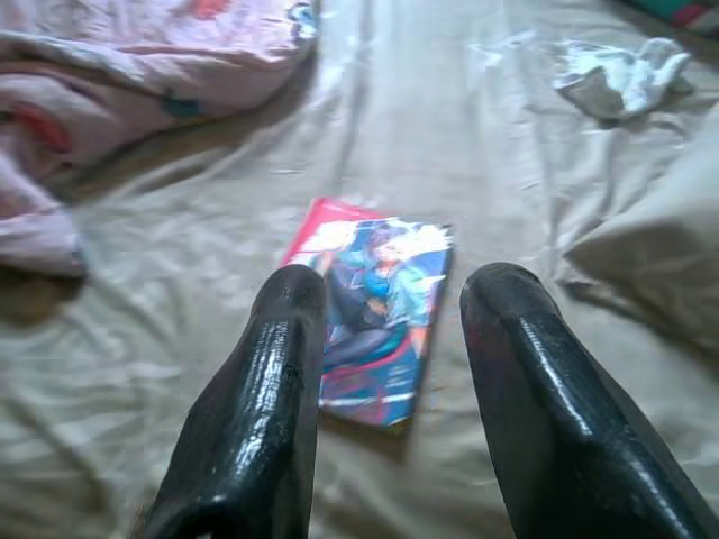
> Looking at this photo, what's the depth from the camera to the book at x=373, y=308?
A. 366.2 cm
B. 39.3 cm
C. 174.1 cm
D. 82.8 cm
B
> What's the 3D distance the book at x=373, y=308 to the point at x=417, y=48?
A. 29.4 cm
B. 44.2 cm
B
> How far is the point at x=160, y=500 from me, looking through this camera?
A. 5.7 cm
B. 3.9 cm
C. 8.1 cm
A
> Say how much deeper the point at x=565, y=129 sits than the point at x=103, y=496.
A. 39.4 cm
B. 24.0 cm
B
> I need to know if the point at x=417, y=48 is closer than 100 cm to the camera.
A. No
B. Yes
B
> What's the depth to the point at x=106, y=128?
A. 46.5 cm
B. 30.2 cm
A
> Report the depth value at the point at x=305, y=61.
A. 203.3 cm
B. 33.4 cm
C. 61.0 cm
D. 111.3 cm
C
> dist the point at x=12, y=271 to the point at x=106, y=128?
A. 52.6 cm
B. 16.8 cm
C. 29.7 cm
B
